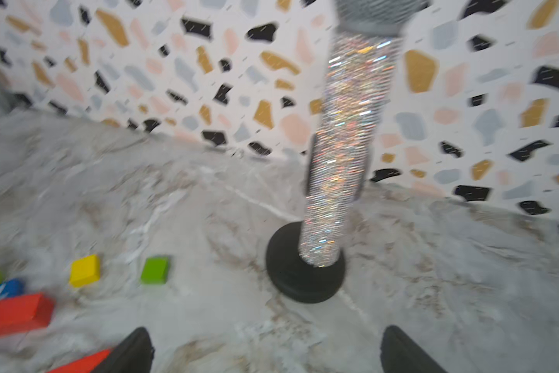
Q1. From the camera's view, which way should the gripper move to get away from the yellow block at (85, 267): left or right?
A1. right

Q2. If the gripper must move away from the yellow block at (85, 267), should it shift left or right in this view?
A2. right

